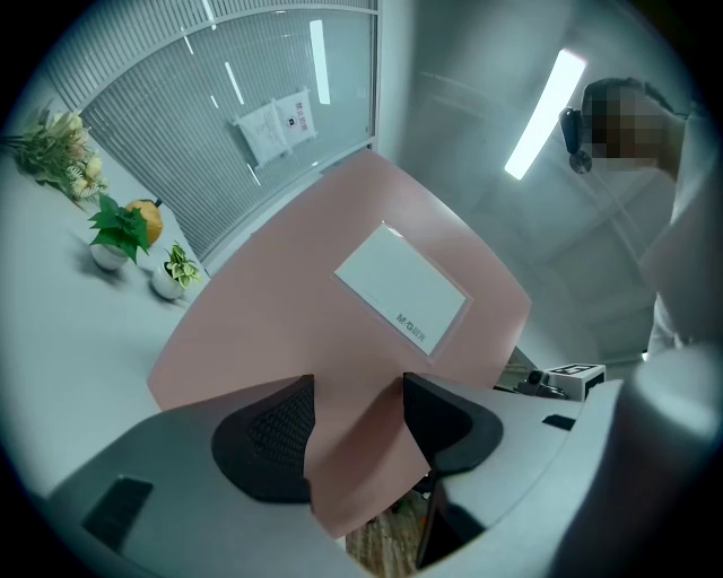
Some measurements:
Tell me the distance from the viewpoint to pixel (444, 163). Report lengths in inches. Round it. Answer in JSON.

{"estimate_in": 70}

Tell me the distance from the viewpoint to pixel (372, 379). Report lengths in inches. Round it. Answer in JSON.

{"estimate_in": 4}

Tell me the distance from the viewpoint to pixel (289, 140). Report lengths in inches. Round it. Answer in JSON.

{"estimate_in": 33}

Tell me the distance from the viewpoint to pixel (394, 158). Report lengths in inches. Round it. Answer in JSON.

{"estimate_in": 71}

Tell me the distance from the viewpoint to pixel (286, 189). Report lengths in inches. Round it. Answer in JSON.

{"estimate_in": 43}

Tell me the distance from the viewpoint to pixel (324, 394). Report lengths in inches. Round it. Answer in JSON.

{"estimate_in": 3}

